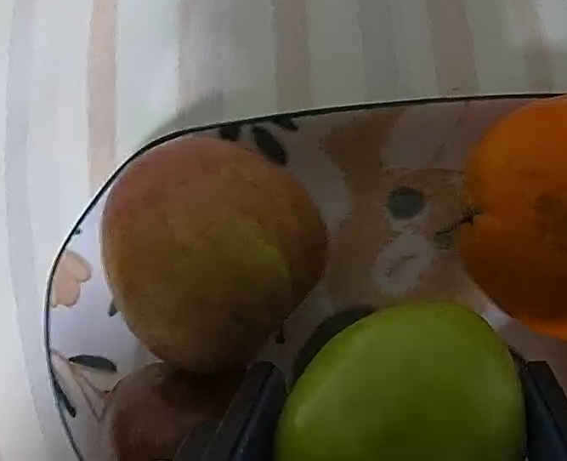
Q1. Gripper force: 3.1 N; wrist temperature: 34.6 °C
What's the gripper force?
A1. The gripper force is 3.1 N.

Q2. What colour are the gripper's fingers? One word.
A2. Black

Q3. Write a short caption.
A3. A robot gripper reaches into a patterned dish of fruit on a striped cloth.

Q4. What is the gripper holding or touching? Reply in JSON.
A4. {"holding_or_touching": "green fruit"}

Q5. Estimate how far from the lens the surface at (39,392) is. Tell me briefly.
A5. Estimated at 198 millimetres.

